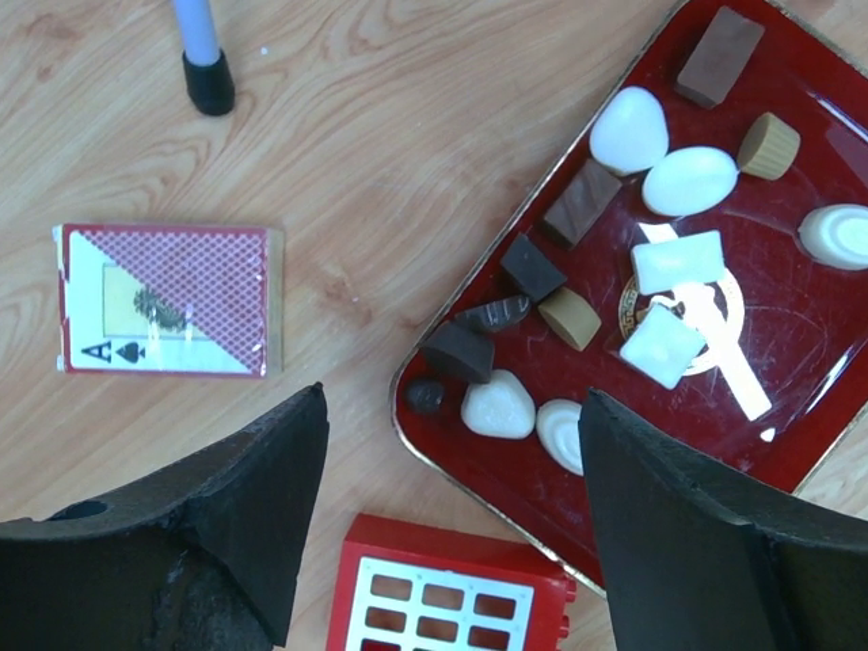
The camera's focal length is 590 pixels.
Would the playing-card pack go between two walls 13 cm apart?
Yep
Estimate the distance from the camera to the red tray. Use cm. Just the number.
26.1
length the playing-card pack please
Use cm. Just the number.
9.5
